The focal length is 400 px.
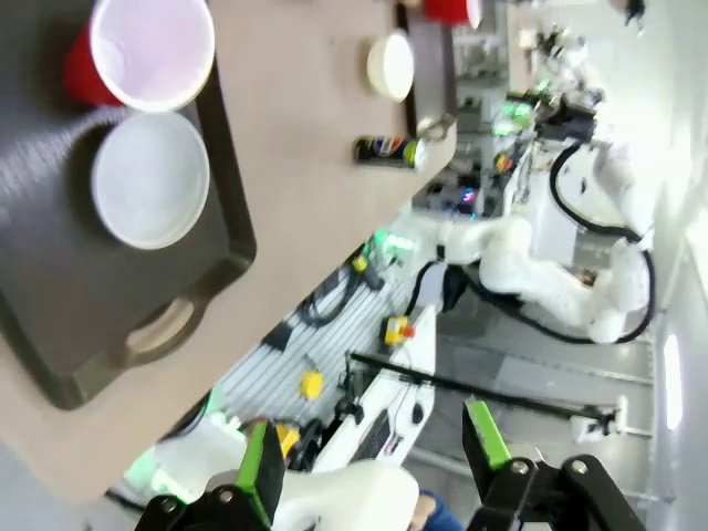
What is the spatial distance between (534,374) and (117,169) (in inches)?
158.58

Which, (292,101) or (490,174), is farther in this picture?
(490,174)

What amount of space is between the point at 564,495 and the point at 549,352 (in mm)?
4233

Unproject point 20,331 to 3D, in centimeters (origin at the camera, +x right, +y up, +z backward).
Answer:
(-27.6, -4.8, -25.9)

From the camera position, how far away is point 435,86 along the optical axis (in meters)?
0.861

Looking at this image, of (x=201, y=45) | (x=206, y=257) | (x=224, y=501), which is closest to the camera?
(x=224, y=501)

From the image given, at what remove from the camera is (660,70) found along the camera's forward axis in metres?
3.208

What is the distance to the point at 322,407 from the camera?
1084 mm

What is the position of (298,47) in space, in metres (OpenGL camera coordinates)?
(-0.065, 0.313, -0.491)

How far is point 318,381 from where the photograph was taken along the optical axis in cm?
102.8

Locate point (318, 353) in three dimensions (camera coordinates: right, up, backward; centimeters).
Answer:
(-7.0, -20.3, -101.4)

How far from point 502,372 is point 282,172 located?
12.137ft

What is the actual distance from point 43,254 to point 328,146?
440 mm

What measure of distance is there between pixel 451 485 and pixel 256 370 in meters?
2.605

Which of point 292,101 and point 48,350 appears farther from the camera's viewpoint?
point 292,101

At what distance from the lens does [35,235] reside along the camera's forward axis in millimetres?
262

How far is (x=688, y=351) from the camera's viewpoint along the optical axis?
261.0cm

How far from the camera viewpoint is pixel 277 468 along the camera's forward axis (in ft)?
0.399

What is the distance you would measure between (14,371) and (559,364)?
4.217m

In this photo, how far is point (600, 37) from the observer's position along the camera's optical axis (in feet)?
11.372

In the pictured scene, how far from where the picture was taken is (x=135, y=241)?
309mm

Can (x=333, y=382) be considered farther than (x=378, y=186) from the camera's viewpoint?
Yes

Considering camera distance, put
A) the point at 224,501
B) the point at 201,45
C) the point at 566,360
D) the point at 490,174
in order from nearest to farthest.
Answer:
the point at 224,501, the point at 201,45, the point at 490,174, the point at 566,360
